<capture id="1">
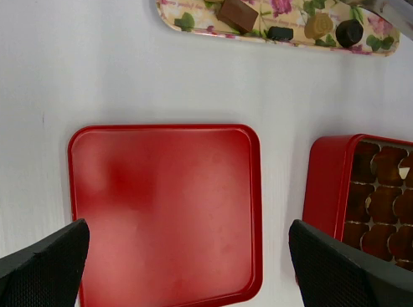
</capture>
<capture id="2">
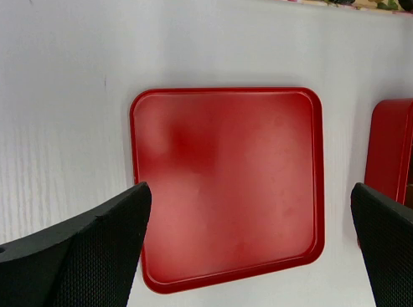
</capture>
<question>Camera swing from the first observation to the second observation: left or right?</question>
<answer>Left.</answer>
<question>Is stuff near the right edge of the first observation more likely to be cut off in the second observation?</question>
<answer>Yes.</answer>
